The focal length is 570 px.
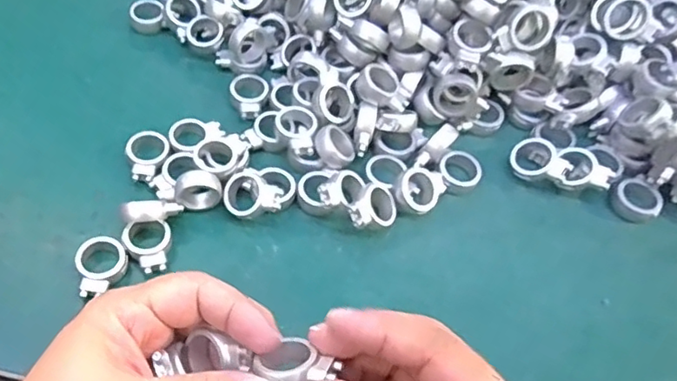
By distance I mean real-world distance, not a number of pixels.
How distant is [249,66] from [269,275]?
0.153 metres

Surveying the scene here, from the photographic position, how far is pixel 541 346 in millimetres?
310

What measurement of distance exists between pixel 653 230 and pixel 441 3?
0.606ft

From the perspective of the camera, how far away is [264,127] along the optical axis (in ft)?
1.165

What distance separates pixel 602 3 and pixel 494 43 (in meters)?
0.077

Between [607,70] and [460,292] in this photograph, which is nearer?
[460,292]

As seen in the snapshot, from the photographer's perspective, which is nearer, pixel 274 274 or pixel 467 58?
pixel 274 274

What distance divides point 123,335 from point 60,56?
9.99 inches

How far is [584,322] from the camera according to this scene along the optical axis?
0.323 m

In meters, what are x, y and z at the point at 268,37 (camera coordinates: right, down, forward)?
(-0.048, -0.102, 0.388)

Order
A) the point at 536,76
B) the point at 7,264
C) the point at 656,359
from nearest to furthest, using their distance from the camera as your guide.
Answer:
the point at 7,264
the point at 656,359
the point at 536,76

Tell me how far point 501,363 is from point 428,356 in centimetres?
12.2

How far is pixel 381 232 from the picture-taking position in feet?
1.092

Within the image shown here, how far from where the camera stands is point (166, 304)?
21.3 centimetres

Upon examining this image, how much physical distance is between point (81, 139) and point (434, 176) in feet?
0.706

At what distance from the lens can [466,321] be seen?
313mm

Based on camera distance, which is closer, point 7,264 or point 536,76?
point 7,264

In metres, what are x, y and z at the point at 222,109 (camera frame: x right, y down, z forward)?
(-0.076, -0.053, 0.371)

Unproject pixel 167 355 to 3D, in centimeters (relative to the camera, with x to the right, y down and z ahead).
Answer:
(-6.8, 6.5, 21.7)

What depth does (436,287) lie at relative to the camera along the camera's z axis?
0.323m

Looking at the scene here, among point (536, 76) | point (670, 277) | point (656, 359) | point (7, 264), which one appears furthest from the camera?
point (536, 76)

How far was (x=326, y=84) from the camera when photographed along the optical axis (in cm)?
35.1

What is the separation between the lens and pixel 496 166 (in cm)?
37.4
